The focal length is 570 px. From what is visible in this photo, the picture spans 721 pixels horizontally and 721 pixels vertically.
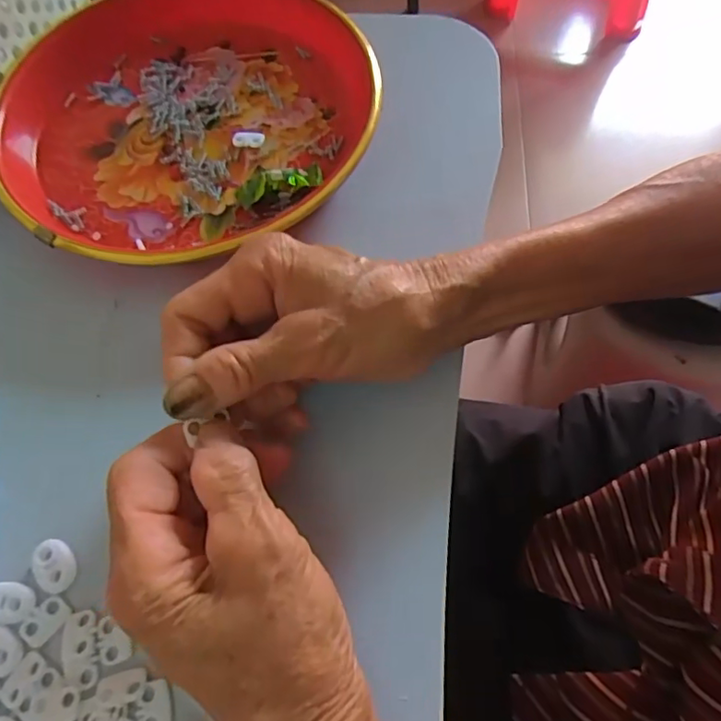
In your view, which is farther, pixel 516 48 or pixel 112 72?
pixel 516 48

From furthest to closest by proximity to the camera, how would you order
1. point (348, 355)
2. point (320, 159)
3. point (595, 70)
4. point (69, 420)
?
point (595, 70) → point (320, 159) → point (69, 420) → point (348, 355)

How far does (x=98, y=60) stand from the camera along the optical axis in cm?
36.3

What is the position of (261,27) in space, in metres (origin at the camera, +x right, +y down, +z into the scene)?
(-0.065, -0.219, 0.369)

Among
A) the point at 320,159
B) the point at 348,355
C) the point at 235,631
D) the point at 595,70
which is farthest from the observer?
the point at 595,70

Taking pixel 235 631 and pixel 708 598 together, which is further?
pixel 708 598

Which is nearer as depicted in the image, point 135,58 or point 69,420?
point 69,420

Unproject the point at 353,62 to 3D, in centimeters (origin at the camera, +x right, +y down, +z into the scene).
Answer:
(-0.4, -18.0, 33.8)

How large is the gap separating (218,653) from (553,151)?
5.944ft

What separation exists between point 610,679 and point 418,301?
23.9cm

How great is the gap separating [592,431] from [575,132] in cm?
154.7

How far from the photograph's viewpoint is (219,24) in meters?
0.37

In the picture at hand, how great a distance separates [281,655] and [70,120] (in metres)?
0.33

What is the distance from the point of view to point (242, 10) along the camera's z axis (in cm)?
36.9

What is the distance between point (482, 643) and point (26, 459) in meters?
0.36

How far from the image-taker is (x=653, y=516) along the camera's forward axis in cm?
34.9

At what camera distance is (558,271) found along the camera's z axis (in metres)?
0.26

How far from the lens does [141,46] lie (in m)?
0.37

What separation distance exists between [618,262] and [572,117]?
156.3 cm

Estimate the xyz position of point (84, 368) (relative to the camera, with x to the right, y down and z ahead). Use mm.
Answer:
(-137, 3, 293)

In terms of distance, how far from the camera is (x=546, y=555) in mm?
358

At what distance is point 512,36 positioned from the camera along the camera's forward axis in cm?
146.8

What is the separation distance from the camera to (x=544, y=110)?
1527 mm
